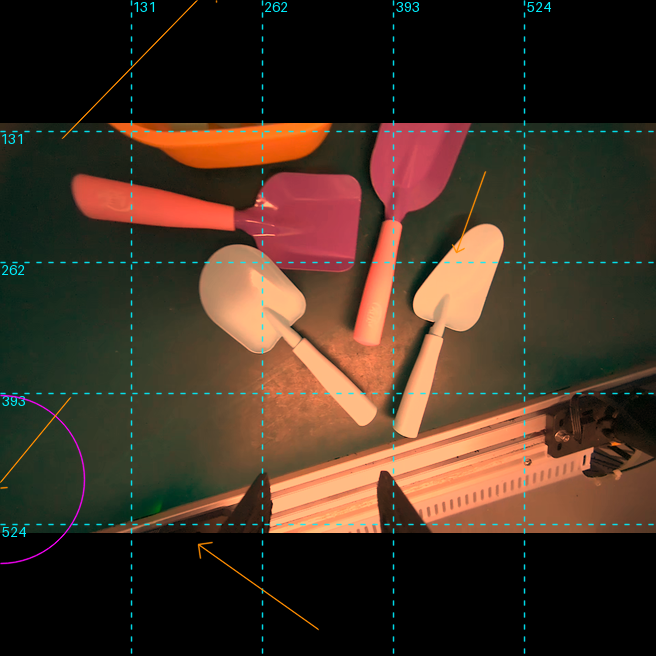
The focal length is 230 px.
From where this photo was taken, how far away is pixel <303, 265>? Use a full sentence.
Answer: The camera is separated from pixel <303, 265> by 204 millimeters.
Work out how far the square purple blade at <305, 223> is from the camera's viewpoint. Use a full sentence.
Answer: The square purple blade at <305, 223> sits 195 millimeters from the camera.
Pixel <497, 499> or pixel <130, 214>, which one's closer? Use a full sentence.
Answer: Looking at pixel <130, 214> and pixel <497, 499>, the camera sits closer to pixel <130, 214>.
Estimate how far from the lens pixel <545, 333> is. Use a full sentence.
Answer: Pixel <545, 333> appears at a camera distance of 266 millimeters.
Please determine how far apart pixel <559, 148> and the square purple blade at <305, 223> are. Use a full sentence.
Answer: Going straight from pixel <559, 148> to the square purple blade at <305, 223> covers 247 millimeters.
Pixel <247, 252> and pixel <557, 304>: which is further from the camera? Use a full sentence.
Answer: Ranking pixel <247, 252> and pixel <557, 304> by depth, the farther comes out as pixel <557, 304>.
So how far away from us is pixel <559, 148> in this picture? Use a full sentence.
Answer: The distance from the camera to pixel <559, 148> is 214 millimeters.
